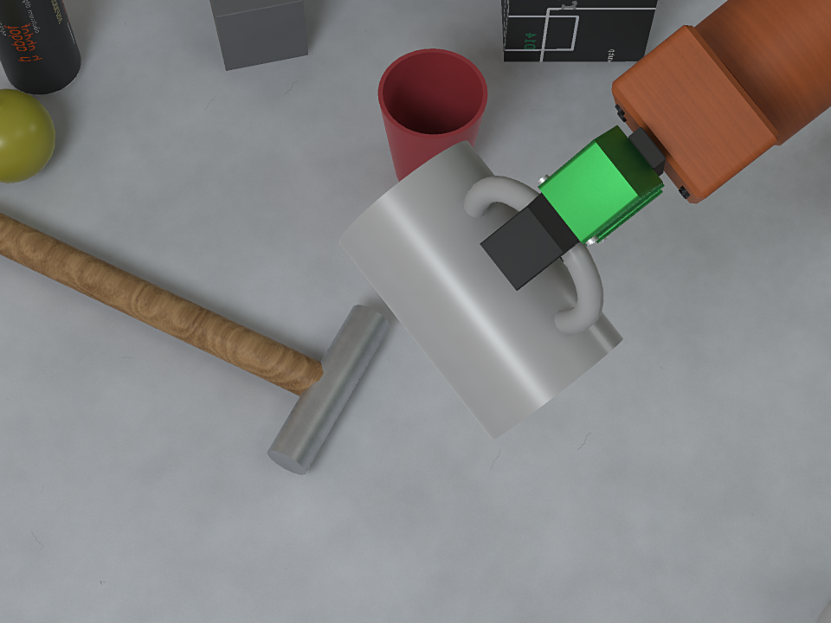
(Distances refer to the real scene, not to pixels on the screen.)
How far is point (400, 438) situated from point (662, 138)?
41.1 centimetres

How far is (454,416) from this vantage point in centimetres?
88.7

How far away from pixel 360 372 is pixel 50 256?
21.3cm

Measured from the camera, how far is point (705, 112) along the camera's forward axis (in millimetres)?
502

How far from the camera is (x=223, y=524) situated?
85.3 cm

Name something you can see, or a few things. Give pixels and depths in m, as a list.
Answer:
- mug (472, 298): 0.552 m
- cup (429, 105): 0.949 m

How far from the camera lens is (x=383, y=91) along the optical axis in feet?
2.947

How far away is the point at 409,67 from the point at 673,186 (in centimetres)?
19.9

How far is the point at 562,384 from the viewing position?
1.802 feet

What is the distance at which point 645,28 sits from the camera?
3.209 feet

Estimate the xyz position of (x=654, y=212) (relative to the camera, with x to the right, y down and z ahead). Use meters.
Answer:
(0.161, -0.067, 0.955)

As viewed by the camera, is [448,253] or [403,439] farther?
[403,439]

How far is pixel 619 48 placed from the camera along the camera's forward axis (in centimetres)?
99.8

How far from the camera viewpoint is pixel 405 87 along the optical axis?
927mm

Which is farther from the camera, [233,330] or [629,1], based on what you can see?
[629,1]

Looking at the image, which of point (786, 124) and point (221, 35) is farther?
point (221, 35)

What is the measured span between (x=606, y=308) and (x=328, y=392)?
0.631ft

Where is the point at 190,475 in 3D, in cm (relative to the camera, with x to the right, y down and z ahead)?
(-13.7, 10.0, 86.7)
